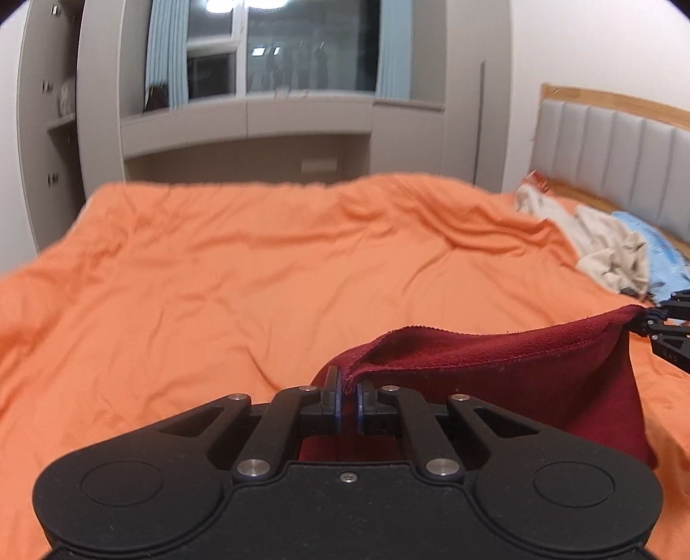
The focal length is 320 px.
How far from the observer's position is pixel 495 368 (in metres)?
0.177

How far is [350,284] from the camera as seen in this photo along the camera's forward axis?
649mm

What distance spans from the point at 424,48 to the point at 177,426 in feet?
7.928

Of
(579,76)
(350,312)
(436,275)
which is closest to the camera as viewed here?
(350,312)

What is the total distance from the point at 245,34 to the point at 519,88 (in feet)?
6.364

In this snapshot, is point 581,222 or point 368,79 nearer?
point 581,222

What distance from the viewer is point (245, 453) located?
0.064m

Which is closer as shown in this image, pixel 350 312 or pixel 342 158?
pixel 350 312

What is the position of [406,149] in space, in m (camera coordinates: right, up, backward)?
(0.329, 0.866, -1.741)

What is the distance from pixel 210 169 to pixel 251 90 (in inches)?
31.98

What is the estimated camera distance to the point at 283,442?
0.231 feet

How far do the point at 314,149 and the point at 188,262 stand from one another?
157.3cm

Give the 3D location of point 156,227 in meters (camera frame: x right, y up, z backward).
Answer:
(-0.601, 0.216, -0.860)

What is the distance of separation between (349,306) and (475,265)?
14.49 inches

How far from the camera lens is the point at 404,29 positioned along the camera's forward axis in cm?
170.6

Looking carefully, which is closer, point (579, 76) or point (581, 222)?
point (581, 222)

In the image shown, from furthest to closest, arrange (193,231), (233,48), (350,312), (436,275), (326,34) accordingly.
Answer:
(326,34) → (233,48) → (193,231) → (436,275) → (350,312)

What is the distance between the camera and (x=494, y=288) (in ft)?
2.176

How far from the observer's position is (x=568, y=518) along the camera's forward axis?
0.121 feet

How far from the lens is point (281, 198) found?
0.921 metres

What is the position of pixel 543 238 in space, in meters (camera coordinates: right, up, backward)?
(0.596, 0.178, -0.858)

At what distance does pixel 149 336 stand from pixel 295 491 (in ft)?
1.727

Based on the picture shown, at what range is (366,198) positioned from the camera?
0.895m
